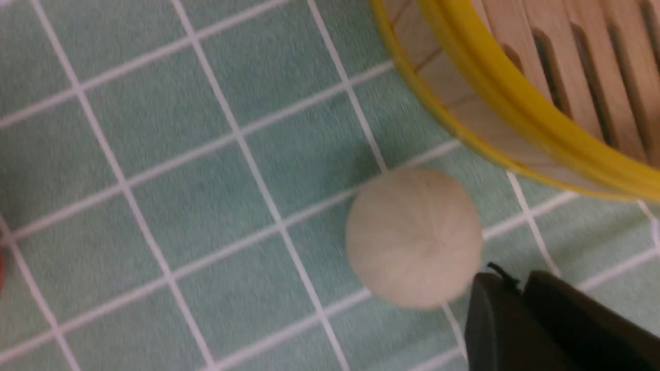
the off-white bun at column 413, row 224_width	1.9 inches
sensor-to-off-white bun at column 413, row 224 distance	6.3 inches
